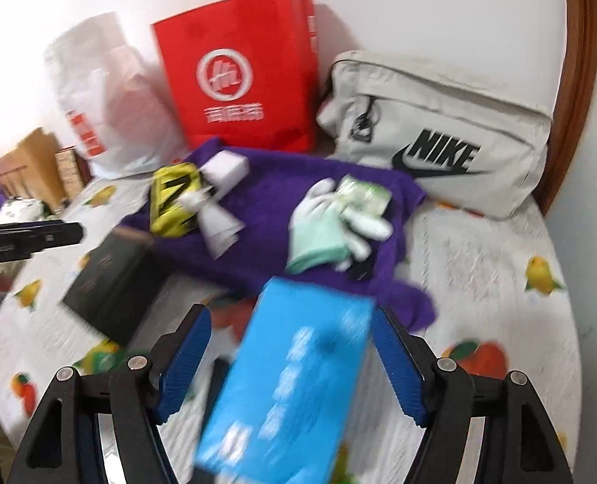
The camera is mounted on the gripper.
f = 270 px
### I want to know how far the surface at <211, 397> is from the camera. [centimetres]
The surface at <211, 397> appears at a camera distance of 21 centimetres.

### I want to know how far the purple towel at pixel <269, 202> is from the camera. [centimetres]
The purple towel at pixel <269, 202> appears at a camera distance of 36 centimetres.

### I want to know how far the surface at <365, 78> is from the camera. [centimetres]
The surface at <365, 78> appears at a camera distance of 30 centimetres.

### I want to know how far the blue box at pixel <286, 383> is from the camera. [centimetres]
The blue box at pixel <286, 383> appears at a camera distance of 16 centimetres.

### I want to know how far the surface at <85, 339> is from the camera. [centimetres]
The surface at <85, 339> appears at a camera distance of 24 centimetres.

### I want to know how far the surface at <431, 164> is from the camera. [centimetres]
The surface at <431, 164> appears at a camera distance of 31 centimetres.

